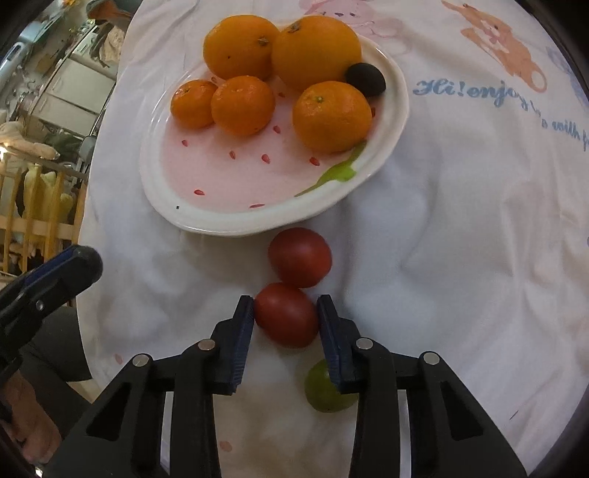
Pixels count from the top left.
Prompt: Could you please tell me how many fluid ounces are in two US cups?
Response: There are 16 US fluid ounces in two US cups.

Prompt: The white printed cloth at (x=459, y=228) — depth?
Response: 92 millimeters

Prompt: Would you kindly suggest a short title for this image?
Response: Gripper picking up produce

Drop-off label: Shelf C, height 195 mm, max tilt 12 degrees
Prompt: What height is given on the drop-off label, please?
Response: 195 mm

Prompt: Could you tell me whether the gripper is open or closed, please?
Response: Closed around an object

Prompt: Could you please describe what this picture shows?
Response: A black gripper is holding a small red, rounded item above a white printed cloth, near another red item, a green one and a plate of orange fruits.

